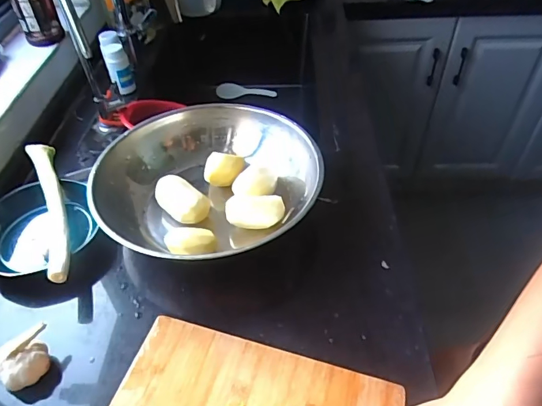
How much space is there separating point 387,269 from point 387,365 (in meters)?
0.13

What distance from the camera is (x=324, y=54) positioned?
4.112 feet

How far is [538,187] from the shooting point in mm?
1573

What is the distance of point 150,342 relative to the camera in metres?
0.47

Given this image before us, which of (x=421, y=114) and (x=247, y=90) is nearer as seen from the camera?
(x=247, y=90)

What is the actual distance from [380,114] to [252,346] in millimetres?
1099

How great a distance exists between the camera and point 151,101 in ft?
2.83

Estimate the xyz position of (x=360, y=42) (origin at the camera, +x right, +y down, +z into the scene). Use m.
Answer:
(0.258, -0.467, 1.286)

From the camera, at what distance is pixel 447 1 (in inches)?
49.43

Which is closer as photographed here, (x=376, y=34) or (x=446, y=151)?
(x=376, y=34)

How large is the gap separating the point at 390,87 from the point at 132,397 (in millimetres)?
1192

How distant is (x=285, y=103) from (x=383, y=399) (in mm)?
985

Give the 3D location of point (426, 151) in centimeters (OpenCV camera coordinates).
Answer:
(52.1, -17.4, 148.7)

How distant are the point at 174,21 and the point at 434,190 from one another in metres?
1.04

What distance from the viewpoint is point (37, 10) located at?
2.586 ft

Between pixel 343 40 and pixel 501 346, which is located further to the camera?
pixel 343 40

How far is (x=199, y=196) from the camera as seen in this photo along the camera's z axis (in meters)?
0.59

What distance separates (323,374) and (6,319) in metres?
0.39

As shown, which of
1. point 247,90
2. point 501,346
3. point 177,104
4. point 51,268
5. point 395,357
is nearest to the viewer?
point 501,346

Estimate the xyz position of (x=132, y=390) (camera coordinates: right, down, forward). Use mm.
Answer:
(-139, 189, 428)

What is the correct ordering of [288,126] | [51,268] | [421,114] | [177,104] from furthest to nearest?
[421,114]
[177,104]
[288,126]
[51,268]

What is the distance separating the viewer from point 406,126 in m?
1.43

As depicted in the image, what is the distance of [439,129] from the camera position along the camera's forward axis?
1430 millimetres
